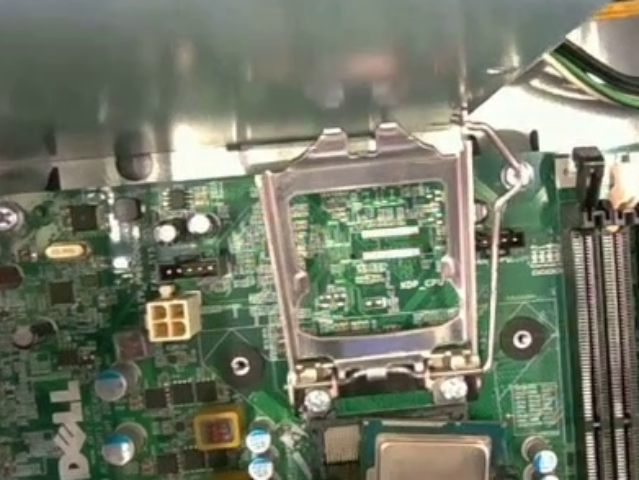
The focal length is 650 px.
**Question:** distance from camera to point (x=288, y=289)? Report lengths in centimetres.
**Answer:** 16 cm

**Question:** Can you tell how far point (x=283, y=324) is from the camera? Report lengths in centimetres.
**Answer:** 16 cm

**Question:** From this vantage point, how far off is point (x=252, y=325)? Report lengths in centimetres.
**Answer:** 17 cm

